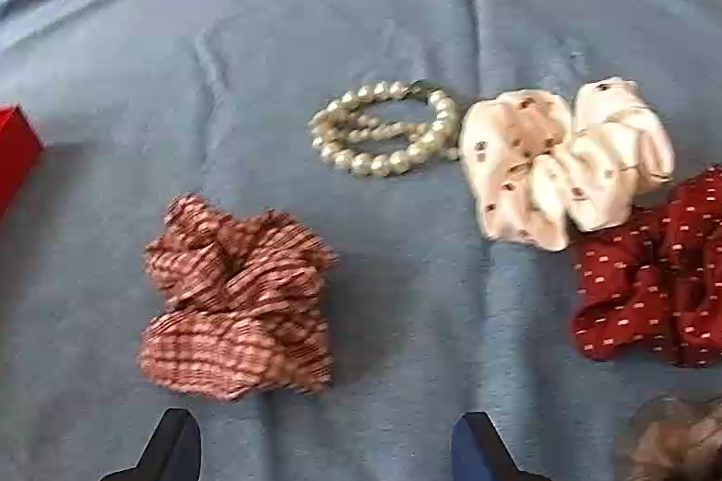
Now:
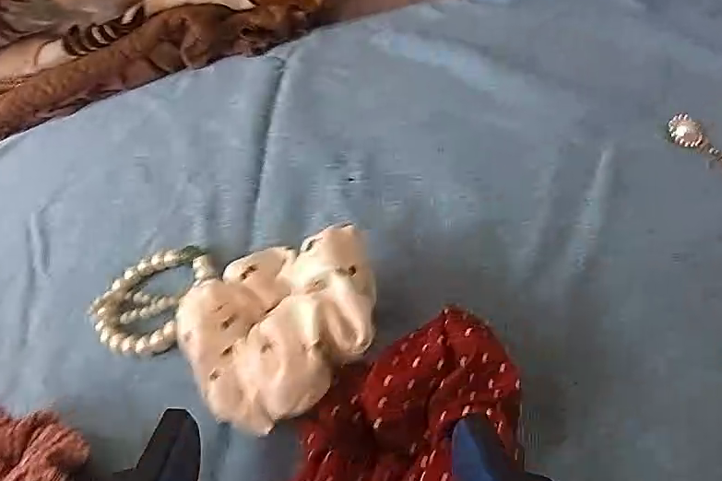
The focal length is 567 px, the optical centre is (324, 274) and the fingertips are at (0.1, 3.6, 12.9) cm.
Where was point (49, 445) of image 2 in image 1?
[294, 244]
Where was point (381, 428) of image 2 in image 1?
[678, 254]
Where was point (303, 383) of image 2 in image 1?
[621, 200]
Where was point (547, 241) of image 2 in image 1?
out of view
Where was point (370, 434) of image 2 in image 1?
[661, 261]
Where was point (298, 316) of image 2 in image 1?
[612, 140]
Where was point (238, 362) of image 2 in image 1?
[533, 178]
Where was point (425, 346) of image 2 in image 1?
[709, 190]
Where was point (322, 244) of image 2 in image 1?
[618, 86]
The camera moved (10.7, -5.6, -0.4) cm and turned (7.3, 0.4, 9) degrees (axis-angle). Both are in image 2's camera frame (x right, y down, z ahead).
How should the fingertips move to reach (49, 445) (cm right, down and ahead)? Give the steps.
In image 1: (294, 244)
Lens distortion: too large to triangulate
Depth by eye ≈ 21.9 cm
Right of the camera ≈ -12.1 cm
Down from the camera ≈ 7.5 cm
Offset = (right, down, depth) − fingertips = (-12.1, 7.5, 21.9) − (0.1, 3.6, 12.9) = (-12.2, 3.9, 9.0) cm
Would the fingertips close on that exact spot? no
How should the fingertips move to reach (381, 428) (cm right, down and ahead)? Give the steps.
In image 1: (678, 254)
Lens distortion: too large to triangulate
Depth by eye ≈ 18.1 cm
Right of the camera ≈ 1.9 cm
Down from the camera ≈ 5.1 cm
Offset = (right, down, depth) − fingertips = (1.9, 5.1, 18.1) − (0.1, 3.6, 12.9) = (1.8, 1.5, 5.2) cm
Would the fingertips close on that exact spot? no
